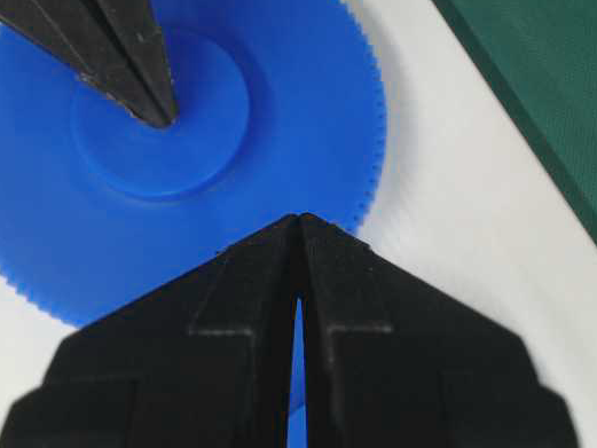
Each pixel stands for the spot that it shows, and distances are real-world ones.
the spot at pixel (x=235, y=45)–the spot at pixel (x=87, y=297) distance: 11 cm
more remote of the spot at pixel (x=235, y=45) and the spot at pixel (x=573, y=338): The spot at pixel (x=235, y=45)
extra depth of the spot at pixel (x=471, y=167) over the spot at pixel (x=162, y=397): 19 cm
